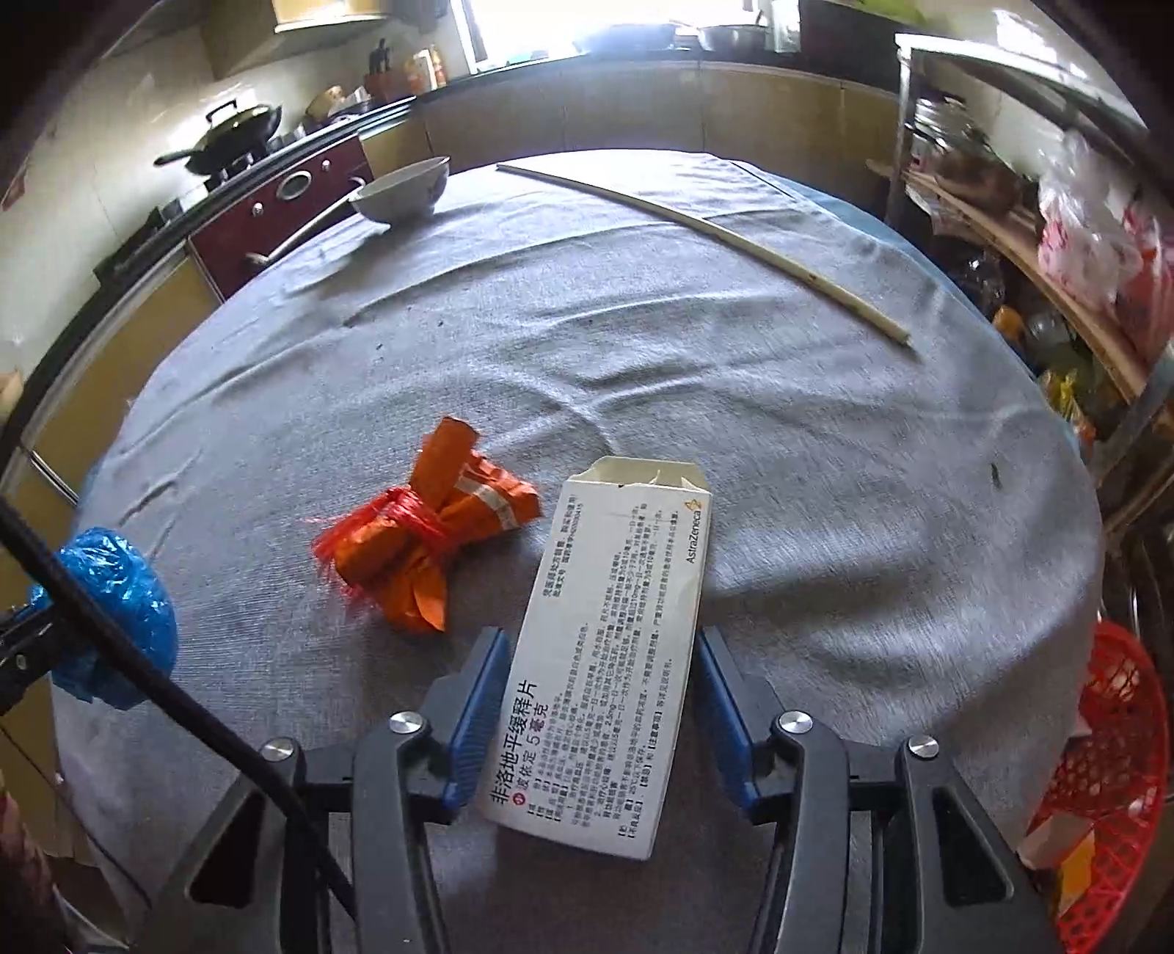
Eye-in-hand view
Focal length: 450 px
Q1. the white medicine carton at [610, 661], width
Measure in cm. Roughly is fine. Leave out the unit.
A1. 4

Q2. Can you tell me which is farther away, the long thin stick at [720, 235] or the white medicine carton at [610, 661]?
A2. long thin stick

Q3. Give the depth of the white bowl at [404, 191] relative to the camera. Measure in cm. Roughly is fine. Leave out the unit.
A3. 33

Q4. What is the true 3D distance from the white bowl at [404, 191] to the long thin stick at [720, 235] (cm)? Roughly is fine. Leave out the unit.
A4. 31

